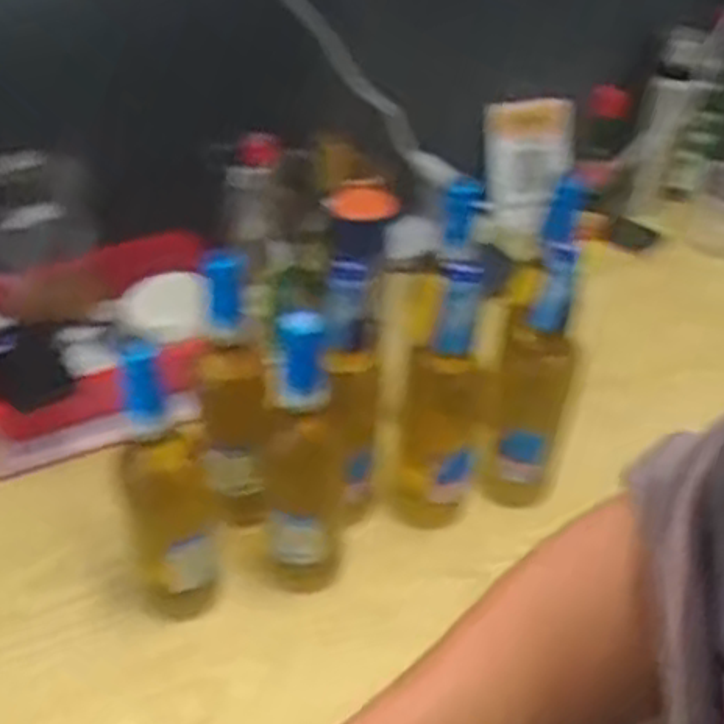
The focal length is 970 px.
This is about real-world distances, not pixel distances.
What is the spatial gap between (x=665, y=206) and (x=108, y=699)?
100.7 cm

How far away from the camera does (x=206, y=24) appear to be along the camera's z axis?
97.7 cm

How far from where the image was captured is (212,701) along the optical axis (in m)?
0.764

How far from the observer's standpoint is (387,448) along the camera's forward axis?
969 millimetres

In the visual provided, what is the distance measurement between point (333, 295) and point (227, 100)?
0.401 metres

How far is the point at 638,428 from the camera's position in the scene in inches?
39.95

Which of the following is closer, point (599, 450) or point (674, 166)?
point (599, 450)

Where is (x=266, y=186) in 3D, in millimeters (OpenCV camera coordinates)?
(-100, -183, 1016)

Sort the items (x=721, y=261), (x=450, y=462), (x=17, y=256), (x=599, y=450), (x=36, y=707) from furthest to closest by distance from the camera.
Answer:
(x=721, y=261), (x=17, y=256), (x=599, y=450), (x=450, y=462), (x=36, y=707)

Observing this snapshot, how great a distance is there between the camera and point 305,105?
1048mm

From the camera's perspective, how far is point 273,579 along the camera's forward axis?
86.1cm

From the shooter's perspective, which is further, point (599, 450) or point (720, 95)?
point (720, 95)

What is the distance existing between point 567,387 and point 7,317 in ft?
2.035

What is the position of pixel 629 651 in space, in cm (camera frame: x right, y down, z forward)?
(11.0, 11.9, 40.0)

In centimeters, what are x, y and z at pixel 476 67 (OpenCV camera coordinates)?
(14.2, -36.6, 123.5)

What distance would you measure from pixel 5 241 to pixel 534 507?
25.43 inches

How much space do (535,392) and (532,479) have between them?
0.091 m

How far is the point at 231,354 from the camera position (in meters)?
0.793

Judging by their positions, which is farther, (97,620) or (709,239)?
(709,239)

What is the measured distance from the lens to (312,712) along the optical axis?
0.769 metres

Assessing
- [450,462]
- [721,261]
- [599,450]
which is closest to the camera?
[450,462]

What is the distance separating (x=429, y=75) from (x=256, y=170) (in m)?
0.390

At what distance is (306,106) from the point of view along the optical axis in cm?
105.0
